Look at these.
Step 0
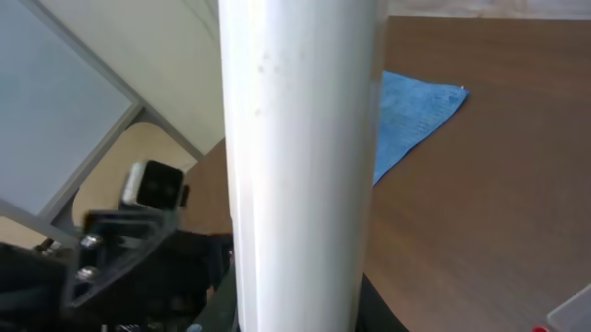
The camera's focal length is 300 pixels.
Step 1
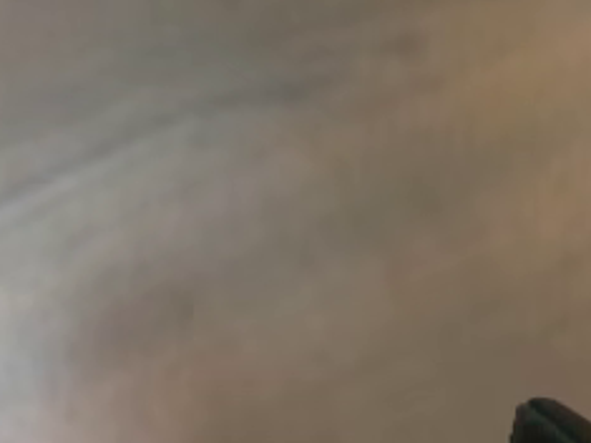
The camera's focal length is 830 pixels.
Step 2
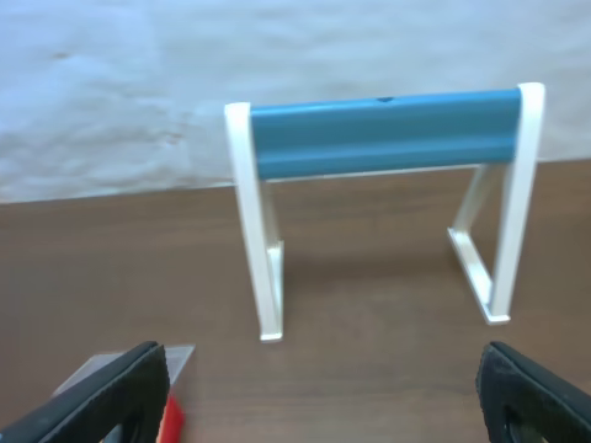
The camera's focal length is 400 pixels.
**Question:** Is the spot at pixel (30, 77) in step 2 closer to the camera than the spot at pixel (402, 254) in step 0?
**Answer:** No.

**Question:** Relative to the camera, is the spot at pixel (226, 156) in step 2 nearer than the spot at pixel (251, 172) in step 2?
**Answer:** No.

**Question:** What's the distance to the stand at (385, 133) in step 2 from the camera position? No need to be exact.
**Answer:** Around 39 cm.

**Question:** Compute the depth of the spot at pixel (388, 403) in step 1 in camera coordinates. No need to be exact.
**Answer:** Around 32 cm.

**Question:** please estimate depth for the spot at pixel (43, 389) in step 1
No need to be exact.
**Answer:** Around 30 cm.

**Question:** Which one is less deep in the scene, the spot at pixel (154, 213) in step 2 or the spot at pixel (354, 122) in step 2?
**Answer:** The spot at pixel (354, 122) in step 2.

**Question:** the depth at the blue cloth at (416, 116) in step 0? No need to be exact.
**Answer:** Around 50 cm.

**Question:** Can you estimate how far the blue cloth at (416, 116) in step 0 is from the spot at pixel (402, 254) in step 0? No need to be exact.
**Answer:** Around 24 cm.

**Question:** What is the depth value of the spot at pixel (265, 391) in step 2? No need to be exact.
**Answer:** Around 46 cm.

